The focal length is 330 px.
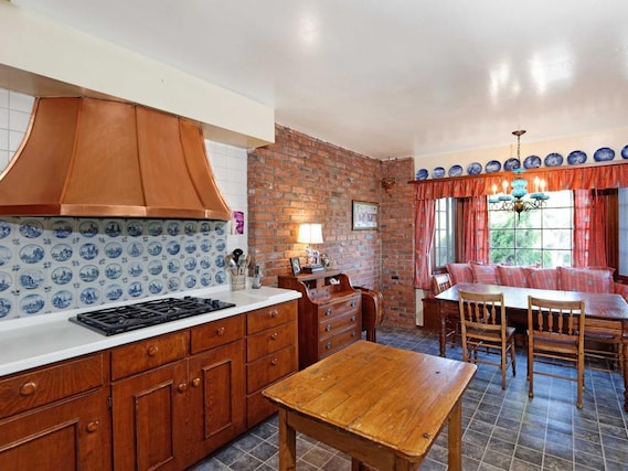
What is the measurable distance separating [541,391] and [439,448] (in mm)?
1364

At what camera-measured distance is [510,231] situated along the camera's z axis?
14.9 ft

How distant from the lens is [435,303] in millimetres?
4619

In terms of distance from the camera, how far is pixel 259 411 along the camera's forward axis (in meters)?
2.43

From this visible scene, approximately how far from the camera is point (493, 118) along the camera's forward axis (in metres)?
3.22

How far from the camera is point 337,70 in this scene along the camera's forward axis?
89.0 inches

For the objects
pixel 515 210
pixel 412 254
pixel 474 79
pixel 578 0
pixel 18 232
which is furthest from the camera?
pixel 412 254

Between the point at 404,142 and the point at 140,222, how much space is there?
3099mm

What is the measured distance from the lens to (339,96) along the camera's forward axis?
2.70m

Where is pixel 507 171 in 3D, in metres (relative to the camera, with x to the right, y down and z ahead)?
(2.44, -0.81, 4.10)

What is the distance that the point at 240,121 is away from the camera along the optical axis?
2672 mm

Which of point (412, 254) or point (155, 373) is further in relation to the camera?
point (412, 254)

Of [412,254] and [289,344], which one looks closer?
[289,344]

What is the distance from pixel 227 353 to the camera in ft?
7.24

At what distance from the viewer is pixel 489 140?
4.00 meters

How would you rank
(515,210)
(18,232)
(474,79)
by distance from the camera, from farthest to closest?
(515,210)
(474,79)
(18,232)

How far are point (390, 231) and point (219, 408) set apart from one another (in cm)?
355

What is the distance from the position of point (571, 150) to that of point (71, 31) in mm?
4677

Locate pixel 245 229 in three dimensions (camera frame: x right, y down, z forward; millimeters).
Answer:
(-641, -52, 3174)

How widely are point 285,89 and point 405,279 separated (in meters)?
3.29

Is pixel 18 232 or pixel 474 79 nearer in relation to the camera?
pixel 18 232

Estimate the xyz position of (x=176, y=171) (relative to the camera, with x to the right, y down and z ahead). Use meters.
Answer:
(-0.87, -0.40, 2.13)

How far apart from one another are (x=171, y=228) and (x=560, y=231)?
180 inches
